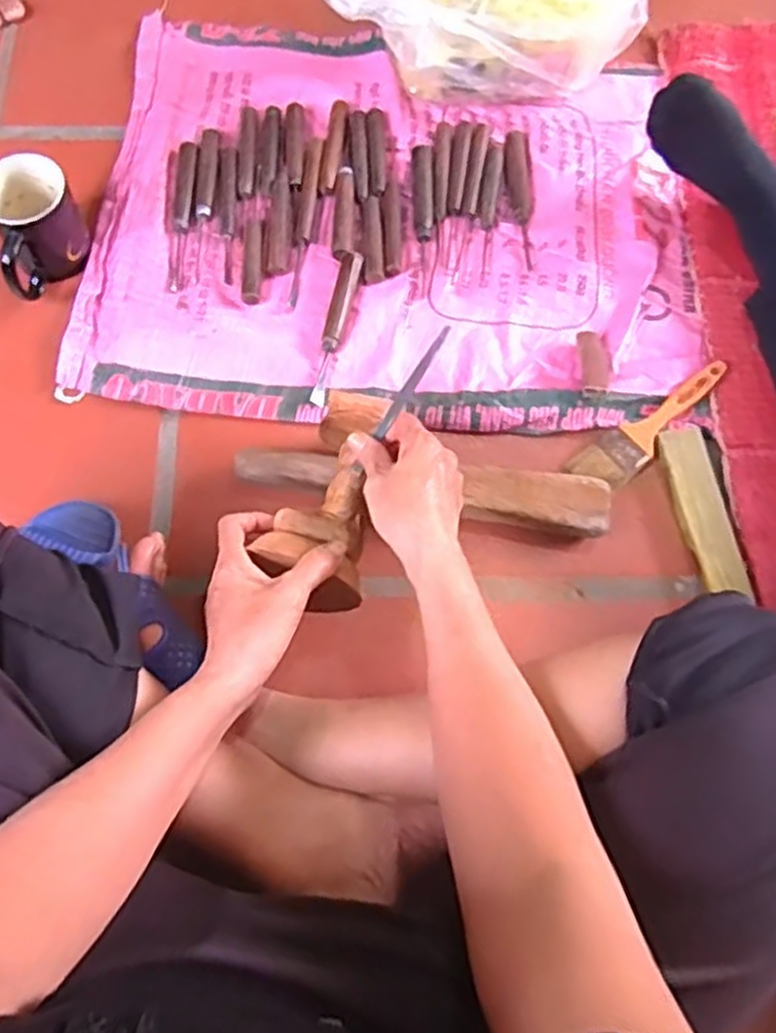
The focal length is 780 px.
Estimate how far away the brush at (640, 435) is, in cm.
73.2
